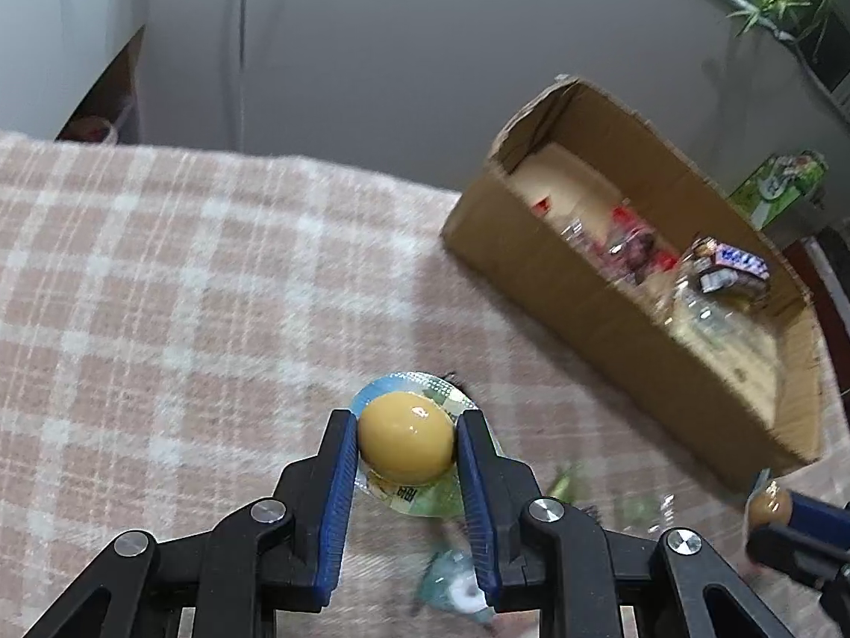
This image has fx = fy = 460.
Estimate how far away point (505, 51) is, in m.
0.561
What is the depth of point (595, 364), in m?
0.231
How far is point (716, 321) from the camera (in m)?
0.231
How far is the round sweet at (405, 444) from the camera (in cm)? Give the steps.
Actual size ≈ 2.3 cm
Endpoints: (405, 391), (405, 485)
Apparent size = 485 − 391 = 94 px
Distance from the camera = focal length × actual size / apparent size = 460 × 2.3 / 94 = 11.3 cm
